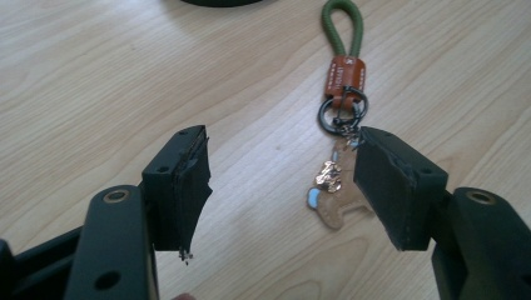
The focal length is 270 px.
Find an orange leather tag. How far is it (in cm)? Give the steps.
Location: (347, 65)
Endpoints: (327, 80), (363, 84)
Size in the image = √((363 − 327)² + (84 − 80)²) = 36 px
Real size ≈ 2.5 cm
Distance = focal length × real size / size in the image = 270 × 2.5 / 36 = 18.8 cm
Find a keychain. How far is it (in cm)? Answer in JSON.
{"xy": [332, 200], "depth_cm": 16.4}
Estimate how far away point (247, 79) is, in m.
0.202
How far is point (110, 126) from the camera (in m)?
0.187
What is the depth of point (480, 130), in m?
0.185
